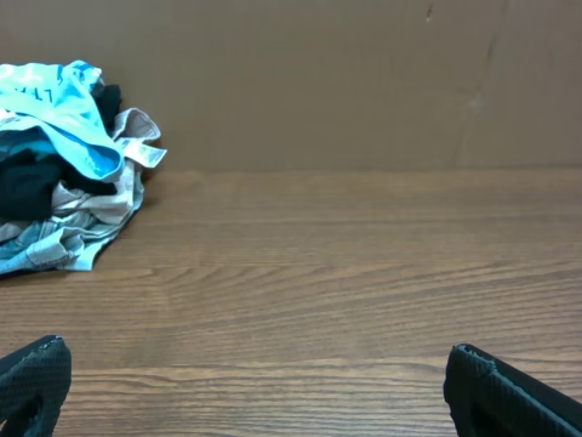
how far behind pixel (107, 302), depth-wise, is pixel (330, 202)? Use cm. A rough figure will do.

19 cm

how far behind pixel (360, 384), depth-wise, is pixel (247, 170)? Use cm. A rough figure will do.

33 cm

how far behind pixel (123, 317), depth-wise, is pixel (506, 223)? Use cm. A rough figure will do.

18 cm

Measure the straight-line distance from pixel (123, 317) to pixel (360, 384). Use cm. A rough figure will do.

20 cm

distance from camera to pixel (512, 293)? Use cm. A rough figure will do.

39 cm

